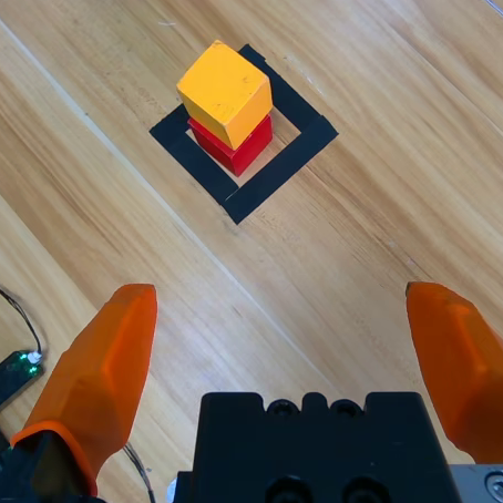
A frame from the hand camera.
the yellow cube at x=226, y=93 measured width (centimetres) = 5.2
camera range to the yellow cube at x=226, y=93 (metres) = 0.249
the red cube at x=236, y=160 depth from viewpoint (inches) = 11.8
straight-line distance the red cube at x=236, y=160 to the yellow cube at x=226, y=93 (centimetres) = 5.7
